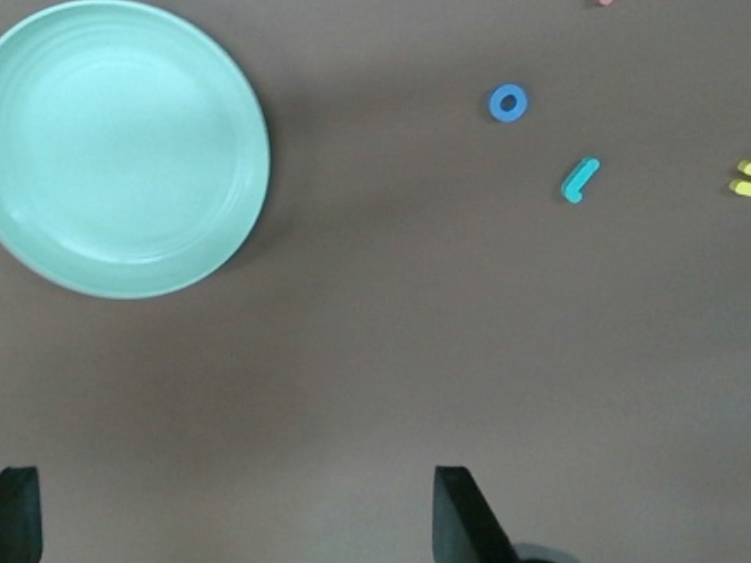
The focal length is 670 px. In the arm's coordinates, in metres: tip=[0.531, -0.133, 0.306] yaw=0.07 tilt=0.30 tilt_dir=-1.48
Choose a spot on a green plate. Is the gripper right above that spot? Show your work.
Green plate: at (112, 136)
Spot straight below the gripper: (259, 155)
Offset right in the image ≈ -0.098 m
Offset up in the image ≈ 0.010 m
Image right, in the arm's axes = (cos(yaw), sin(yaw)) = (cos(0.07), sin(0.07)) = (0.998, 0.070)
Image up, in the arm's axes = (-sin(yaw), cos(yaw)) = (-0.070, 0.998)
Move = offset right × image right + offset up × image up = -0.098 × (0.998, 0.070) + 0.010 × (-0.070, 0.998) = (-0.099, 0.003) m
Goal = tip + move = (0.531, -0.133) + (-0.099, 0.003) = (0.432, -0.130) m
Distance to move = √((-0.099)² + 0.003²) = 0.099 m
Lined up (within 0.02 m)? 0.099 ≥ 0.02, so no
